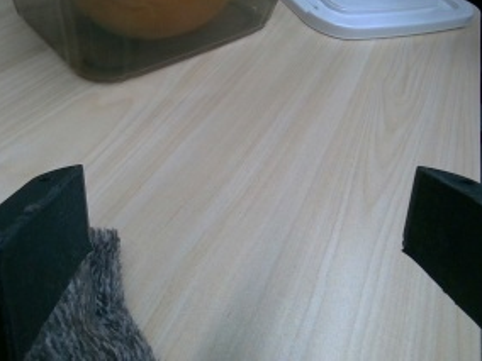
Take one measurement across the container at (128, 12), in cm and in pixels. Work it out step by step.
Actual size ≈ 20.2 cm
Edge pixels: (22, 17), (269, 17)
Size in the image = 269 − 22 = 247 px
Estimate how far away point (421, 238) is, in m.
0.086
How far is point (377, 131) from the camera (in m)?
0.273
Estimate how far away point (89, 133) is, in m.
0.224
